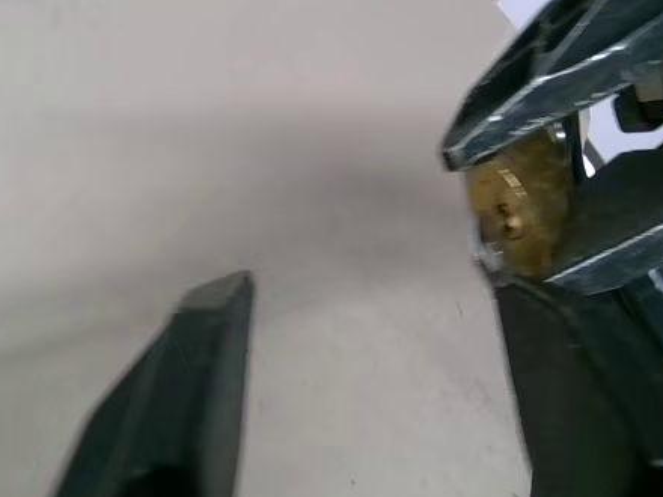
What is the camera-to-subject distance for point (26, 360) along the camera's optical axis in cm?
17.5

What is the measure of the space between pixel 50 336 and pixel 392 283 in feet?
0.539

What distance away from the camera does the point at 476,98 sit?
106 millimetres

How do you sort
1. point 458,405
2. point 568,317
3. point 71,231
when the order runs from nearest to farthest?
point 568,317 < point 71,231 < point 458,405

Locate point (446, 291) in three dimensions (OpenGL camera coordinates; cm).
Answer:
(6.2, -2.3, -32.0)

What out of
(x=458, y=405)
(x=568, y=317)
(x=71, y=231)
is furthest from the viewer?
(x=458, y=405)

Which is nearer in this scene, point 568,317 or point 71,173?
point 568,317

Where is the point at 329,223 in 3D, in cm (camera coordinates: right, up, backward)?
(-0.1, 1.2, -28.8)

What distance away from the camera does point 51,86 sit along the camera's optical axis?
228mm

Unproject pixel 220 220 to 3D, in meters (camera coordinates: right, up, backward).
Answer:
(-0.047, 0.012, -0.248)

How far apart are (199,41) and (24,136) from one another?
4.47 inches

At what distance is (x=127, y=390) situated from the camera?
0.072 meters

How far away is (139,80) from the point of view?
258 millimetres

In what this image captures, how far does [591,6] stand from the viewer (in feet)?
0.323

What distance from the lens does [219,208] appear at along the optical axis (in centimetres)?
25.0

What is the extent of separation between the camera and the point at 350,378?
0.250 metres

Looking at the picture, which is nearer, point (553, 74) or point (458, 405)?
point (553, 74)

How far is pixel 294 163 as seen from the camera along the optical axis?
0.294 metres

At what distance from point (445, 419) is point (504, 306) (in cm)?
18.3

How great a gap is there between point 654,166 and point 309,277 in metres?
0.161

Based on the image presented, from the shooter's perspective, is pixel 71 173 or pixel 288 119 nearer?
pixel 71 173

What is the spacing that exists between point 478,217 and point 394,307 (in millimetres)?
184

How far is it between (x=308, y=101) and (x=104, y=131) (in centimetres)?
12.4
